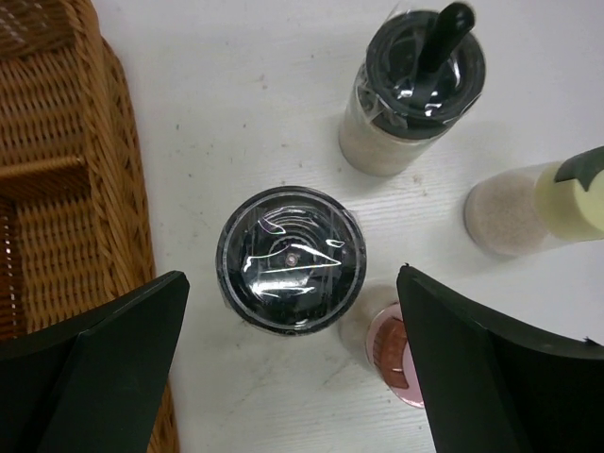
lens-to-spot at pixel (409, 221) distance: 28.9 centimetres.
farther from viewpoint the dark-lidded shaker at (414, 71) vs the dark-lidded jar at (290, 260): The dark-lidded shaker.
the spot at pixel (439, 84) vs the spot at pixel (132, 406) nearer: The spot at pixel (132, 406).
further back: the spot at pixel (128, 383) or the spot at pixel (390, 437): The spot at pixel (390, 437).
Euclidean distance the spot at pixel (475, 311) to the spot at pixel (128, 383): 9.4 centimetres.
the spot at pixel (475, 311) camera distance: 9.4 centimetres.
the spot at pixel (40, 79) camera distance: 28.1 centimetres.
